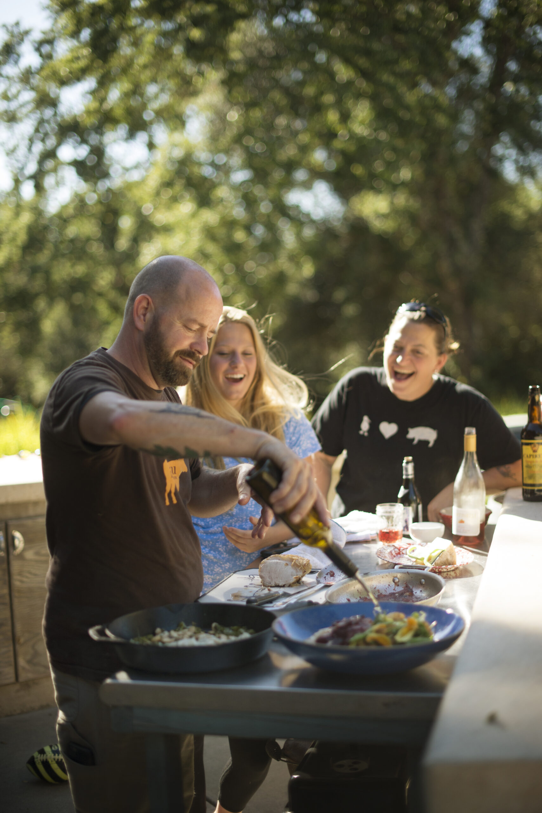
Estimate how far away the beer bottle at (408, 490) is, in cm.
278.5
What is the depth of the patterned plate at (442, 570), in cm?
222.1
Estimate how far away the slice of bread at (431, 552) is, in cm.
212.9
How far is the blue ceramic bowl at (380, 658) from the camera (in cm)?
126.0
